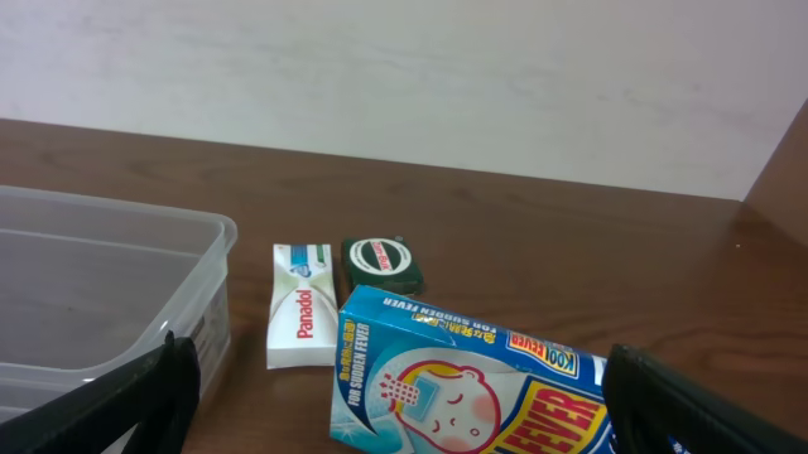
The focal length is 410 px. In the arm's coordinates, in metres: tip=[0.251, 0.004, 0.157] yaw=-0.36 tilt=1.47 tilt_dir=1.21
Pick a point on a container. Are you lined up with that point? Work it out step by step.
Container: at (114, 264)
Going straight down, the gripper lands: below the picture
Gap right in the picture ~ -0.199 m
Gap up in the picture ~ 0.171 m
Picture right, in the arm's axes = (cos(yaw), sin(yaw)) = (cos(-0.36), sin(-0.36)) = (0.936, -0.352)
Picture up, in the arm's axes = (-sin(yaw), cos(yaw)) = (0.352, 0.936)
Move = gap right * picture right + gap up * picture up = -0.199 * (0.936, -0.352) + 0.171 * (0.352, 0.936) = (-0.126, 0.230) m
Target = tip + move = (0.251, 0.004) + (-0.126, 0.230) = (0.125, 0.234) m
Length of the move = sqrt((-0.126)**2 + 0.230**2) = 0.262 m
Lined up (within 0.02 m)? 0.262 >= 0.02, so no
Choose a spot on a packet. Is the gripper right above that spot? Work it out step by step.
Packet: at (301, 329)
Going straight down, the gripper lands: below the picture
Gap right in the picture ~ -0.061 m
Gap up in the picture ~ 0.144 m
Picture right, in the arm's axes = (cos(yaw), sin(yaw)) = (cos(-0.36), sin(-0.36)) = (0.936, -0.352)
Picture up, in the arm's axes = (-sin(yaw), cos(yaw)) = (0.352, 0.936)
Move = gap right * picture right + gap up * picture up = -0.061 * (0.936, -0.352) + 0.144 * (0.352, 0.936) = (-0.006, 0.156) m
Target = tip + move = (0.251, 0.004) + (-0.006, 0.156) = (0.245, 0.160) m
Length of the move = sqrt((-0.006)**2 + 0.156**2) = 0.156 m
Lined up (within 0.02 m)? 0.156 >= 0.02, so no
